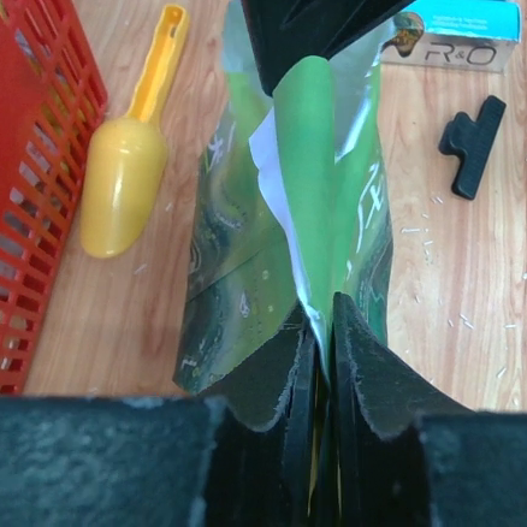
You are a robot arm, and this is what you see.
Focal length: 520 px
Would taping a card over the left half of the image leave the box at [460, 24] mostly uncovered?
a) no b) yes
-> b) yes
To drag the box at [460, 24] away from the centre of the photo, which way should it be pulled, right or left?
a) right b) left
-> a) right
